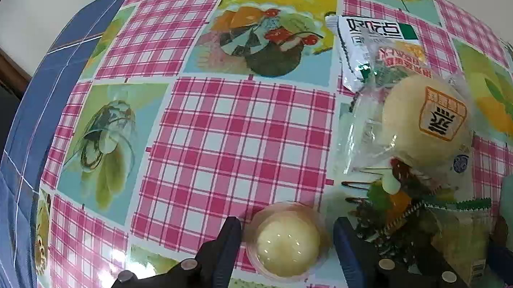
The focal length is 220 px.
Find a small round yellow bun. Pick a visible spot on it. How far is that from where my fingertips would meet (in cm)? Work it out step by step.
Where the fingertips would meet: at (284, 223), depth ~ 13.1 cm
Small round yellow bun: at (289, 239), depth ~ 9.1 cm
Forward = object depth - fingertip depth = 9.1 - 13.1 = -4.0 cm
Right of the fingertips ~ 0.2 cm
Down from the fingertips ~ -0.3 cm
Total distance = sqrt(forward**2 + right**2 + down**2) = sqrt((-4.0)**2 + 0.2**2 + (-0.3)**2) = 4.0 cm
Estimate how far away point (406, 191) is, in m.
0.131
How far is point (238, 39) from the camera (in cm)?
15.9
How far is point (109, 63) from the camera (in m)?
0.164
